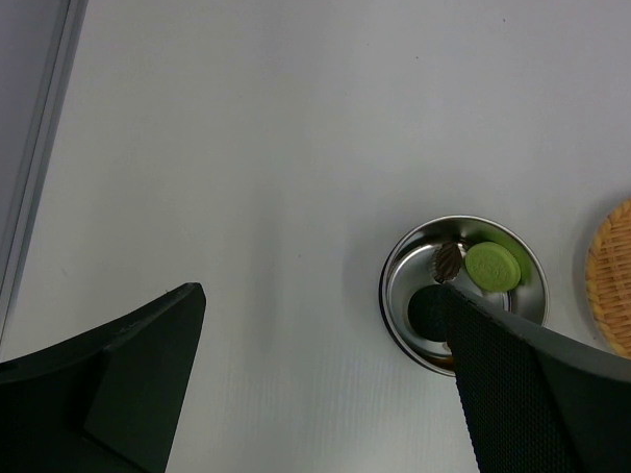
What's the camera's distance to point x=454, y=93 (cm)? -> About 39.8 cm.
What's the camera's distance to the flat orange woven disc located at x=617, y=276 (cm)? -> About 32.9 cm.
What's the camera's distance to the steel bowl located at x=420, y=266 (cm)? -> About 35.2 cm.
